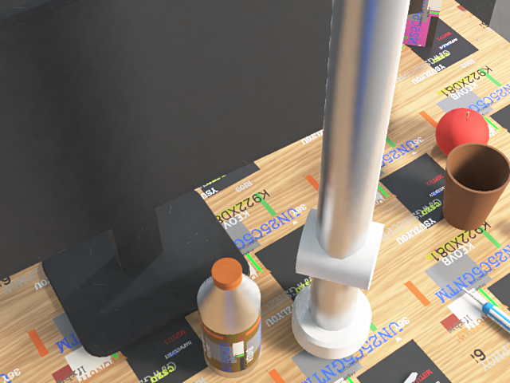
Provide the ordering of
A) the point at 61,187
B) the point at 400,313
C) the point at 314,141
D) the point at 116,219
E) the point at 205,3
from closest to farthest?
the point at 205,3, the point at 61,187, the point at 116,219, the point at 400,313, the point at 314,141

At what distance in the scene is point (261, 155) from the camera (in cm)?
97.1

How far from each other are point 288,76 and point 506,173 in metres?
0.306

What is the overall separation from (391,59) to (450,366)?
0.465 meters

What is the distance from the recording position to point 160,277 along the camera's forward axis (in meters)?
0.997

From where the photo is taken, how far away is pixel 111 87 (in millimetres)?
762

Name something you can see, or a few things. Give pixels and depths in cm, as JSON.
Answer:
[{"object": "cup", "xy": [476, 175], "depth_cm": 104.5}, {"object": "monitor", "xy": [143, 143], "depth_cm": 84.0}]

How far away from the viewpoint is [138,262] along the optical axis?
1.007 metres

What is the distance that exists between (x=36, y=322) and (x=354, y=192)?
45.7 centimetres

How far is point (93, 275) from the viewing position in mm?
999

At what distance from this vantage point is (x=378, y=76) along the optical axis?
23.62 inches

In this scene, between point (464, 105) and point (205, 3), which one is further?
point (464, 105)

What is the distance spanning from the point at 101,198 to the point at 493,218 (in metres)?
0.506

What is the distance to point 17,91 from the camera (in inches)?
27.78

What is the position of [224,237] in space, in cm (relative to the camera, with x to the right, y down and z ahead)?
(-3.8, 5.7, 103.1)

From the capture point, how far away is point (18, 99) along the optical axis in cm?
71.3

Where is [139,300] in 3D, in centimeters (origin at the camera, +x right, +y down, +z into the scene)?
(-13.7, 12.9, 97.7)

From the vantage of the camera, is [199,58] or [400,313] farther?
[400,313]
